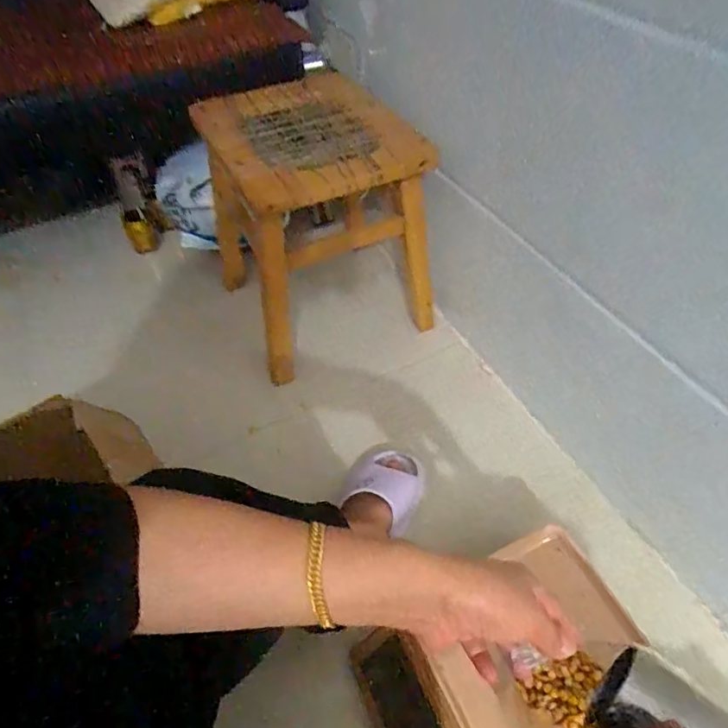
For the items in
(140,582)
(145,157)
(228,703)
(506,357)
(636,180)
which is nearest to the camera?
(140,582)

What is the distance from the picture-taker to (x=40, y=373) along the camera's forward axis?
1.293 m

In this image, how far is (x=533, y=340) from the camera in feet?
3.053

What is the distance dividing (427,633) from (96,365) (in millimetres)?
1274

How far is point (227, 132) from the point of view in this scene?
33.24 inches

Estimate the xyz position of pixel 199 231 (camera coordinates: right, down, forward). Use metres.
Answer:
(-0.347, -0.282, 1.077)

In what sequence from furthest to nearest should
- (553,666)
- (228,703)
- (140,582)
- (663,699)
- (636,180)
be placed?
(636,180), (228,703), (553,666), (663,699), (140,582)

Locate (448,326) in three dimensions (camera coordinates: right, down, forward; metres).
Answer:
(0.170, -0.075, 1.020)

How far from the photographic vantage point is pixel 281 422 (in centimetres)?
91.6

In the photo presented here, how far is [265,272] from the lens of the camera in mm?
1098

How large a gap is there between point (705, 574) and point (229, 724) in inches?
25.73

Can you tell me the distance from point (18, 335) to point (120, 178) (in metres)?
0.463

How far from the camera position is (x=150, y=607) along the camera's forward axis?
28.5 cm

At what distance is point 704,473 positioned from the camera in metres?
0.727

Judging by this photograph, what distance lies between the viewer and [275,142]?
2.590 feet

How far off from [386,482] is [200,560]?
0.519 metres

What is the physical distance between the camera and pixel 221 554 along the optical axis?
29.2cm

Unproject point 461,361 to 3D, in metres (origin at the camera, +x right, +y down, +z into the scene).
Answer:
(0.189, -0.005, 0.982)

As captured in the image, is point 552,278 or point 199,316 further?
point 199,316

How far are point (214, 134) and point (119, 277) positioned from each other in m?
0.541

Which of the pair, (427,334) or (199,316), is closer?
(427,334)

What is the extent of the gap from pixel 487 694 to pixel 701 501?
430 millimetres
